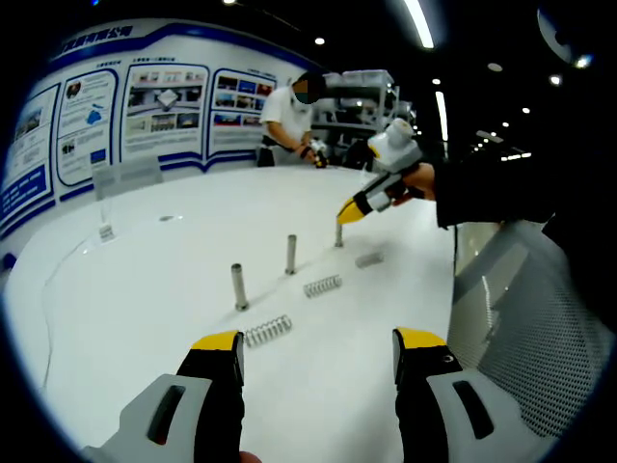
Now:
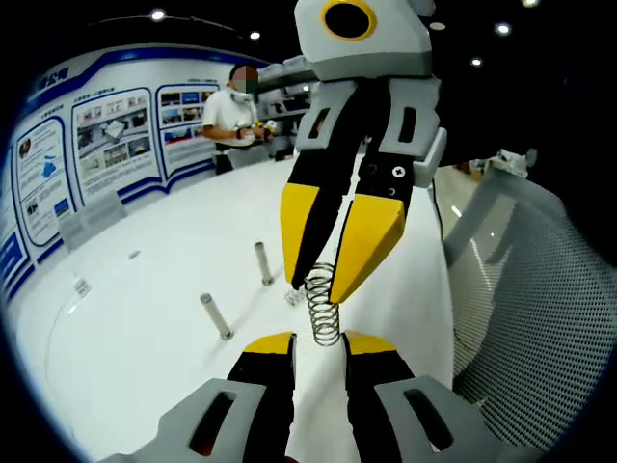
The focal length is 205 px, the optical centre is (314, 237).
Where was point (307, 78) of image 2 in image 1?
[362, 94]
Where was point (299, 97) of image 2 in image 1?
[351, 111]
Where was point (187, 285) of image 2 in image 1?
[213, 257]
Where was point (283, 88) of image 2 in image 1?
[338, 98]
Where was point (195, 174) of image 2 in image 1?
[235, 160]
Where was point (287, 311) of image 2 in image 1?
[302, 301]
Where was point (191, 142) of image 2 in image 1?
[239, 129]
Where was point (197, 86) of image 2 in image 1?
[255, 77]
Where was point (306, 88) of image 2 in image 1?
[359, 103]
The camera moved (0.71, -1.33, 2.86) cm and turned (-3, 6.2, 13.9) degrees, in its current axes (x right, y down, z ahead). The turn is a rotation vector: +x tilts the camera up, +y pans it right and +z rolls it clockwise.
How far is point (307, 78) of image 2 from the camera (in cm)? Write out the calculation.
Match in image 1: (362, 94)
Lens distortion: too large to triangulate
Estimated depth ≈ 214.7 cm
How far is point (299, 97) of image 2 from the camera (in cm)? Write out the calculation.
Match in image 1: (351, 111)
Lens distortion: too large to triangulate
Estimated depth ≈ 245.2 cm
